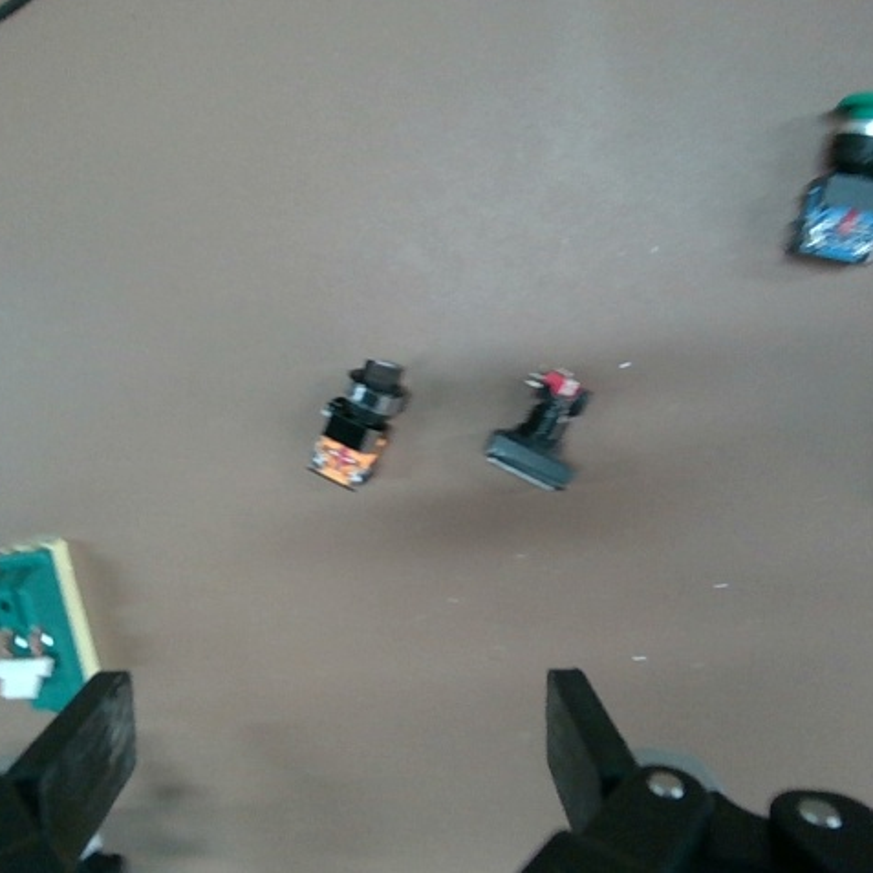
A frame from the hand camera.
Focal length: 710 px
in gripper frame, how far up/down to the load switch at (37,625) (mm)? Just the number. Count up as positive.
-104

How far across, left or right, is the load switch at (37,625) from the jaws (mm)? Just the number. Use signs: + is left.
+224

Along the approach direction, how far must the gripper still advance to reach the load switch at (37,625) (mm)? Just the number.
306

